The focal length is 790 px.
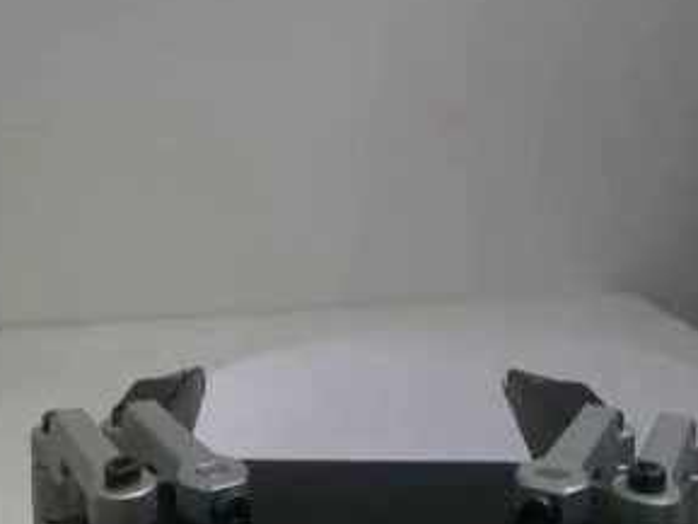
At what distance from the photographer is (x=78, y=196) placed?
686mm

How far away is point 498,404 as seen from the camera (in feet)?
1.576

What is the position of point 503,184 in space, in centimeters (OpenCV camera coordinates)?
(13.8, -7.0, 71.1)

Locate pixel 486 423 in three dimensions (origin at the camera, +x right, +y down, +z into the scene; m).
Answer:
(0.077, 0.091, 0.461)

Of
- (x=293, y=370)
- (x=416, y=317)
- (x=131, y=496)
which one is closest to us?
(x=131, y=496)

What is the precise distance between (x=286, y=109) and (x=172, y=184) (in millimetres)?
120

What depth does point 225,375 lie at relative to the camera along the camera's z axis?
1.573ft

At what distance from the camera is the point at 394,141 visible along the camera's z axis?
695mm

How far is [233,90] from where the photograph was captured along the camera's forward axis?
674 mm

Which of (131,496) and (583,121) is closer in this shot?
(131,496)

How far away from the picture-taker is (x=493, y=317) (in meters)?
0.671

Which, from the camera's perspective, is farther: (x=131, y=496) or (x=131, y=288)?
(x=131, y=288)

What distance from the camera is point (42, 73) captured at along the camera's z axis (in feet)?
2.164

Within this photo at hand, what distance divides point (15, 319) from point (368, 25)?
41.0 cm

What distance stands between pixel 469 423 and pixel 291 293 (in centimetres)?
29.1

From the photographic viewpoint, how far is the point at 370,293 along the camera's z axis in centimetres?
72.3

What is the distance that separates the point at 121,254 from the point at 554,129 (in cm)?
40.1

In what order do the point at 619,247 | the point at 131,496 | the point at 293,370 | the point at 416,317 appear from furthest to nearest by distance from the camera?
the point at 619,247 → the point at 416,317 → the point at 293,370 → the point at 131,496

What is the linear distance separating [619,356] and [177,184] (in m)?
0.393

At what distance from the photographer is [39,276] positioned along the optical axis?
700 mm

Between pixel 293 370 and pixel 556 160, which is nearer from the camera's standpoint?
pixel 293 370

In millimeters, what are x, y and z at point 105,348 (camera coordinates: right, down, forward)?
(-197, 69, 638)

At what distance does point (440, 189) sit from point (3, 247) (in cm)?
39.3
